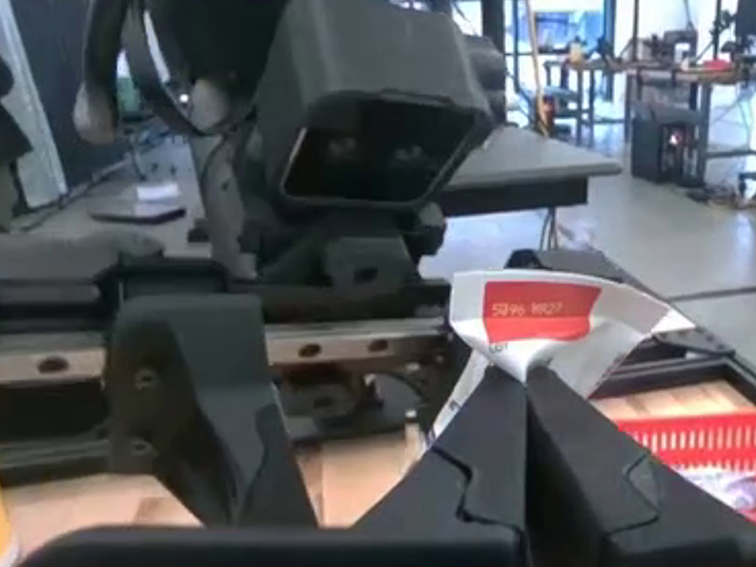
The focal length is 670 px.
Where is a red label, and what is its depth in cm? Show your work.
Location: (533, 309)
Endpoints: (483, 312), (590, 312)
Apparent span = 590 - 483 = 107 px
Real span ≈ 1.9 cm
Distance = focal length × real span / apparent span = 670 × 1.9 / 107 = 11.9 cm
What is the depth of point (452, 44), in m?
0.170
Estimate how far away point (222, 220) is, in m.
0.197
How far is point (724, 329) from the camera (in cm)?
266.2
